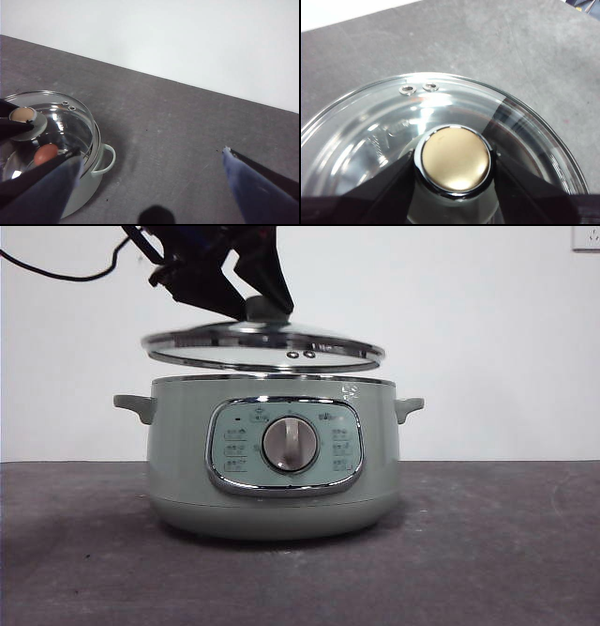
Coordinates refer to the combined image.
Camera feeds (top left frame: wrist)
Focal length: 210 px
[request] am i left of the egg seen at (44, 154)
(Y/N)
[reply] N.
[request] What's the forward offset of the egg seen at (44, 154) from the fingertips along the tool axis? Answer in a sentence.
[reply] The fingertips would draw even with the egg seen at (44, 154) after a forward move of 10 in.
